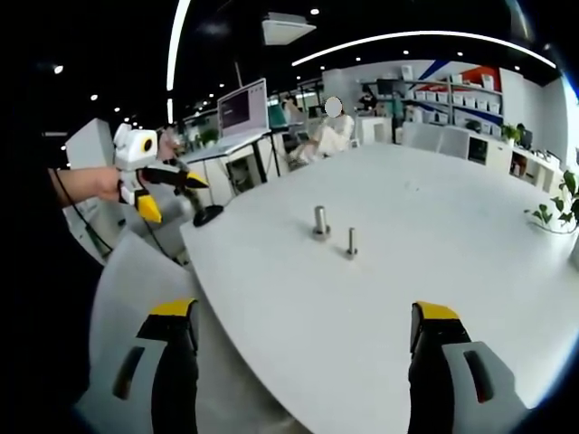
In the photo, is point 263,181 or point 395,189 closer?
point 395,189

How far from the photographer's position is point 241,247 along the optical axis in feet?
1.305

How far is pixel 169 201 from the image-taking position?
1.137m

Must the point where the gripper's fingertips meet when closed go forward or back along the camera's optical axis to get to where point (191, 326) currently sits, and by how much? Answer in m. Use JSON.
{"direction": "back", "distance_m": 0.053}

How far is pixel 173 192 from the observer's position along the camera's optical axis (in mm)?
1181

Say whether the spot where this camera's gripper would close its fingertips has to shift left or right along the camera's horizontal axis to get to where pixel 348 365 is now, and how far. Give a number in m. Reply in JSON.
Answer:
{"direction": "right", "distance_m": 0.055}

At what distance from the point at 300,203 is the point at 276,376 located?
0.420 metres

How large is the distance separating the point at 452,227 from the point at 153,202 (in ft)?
1.808

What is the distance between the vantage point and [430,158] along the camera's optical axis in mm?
728

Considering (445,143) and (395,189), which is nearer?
(395,189)

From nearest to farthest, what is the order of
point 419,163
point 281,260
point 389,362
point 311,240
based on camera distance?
point 389,362 → point 281,260 → point 311,240 → point 419,163

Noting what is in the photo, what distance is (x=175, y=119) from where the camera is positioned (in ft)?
12.964

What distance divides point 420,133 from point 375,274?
1.092 m

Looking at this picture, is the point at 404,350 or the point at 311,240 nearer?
the point at 404,350

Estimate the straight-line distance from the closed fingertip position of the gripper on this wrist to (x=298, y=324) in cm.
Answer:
12.9

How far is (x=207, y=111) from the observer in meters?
4.230

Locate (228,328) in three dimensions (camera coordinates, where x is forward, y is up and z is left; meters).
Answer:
(0.234, -0.155, 0.100)

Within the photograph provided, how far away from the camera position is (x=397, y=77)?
3.543 m

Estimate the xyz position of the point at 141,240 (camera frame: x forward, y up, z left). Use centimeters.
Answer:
(27.8, -3.6, 30.0)

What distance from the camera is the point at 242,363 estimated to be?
19.1 cm

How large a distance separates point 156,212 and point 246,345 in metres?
0.212

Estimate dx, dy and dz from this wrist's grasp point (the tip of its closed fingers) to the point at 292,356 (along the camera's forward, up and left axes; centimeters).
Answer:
(6.5, -10.2, 1.0)

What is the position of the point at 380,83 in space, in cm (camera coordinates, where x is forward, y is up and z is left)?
(297.6, 289.6, -174.0)

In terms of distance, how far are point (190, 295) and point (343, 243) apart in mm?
308

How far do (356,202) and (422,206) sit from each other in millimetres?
177

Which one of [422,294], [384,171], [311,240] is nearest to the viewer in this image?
[422,294]

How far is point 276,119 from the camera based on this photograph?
188.2 cm
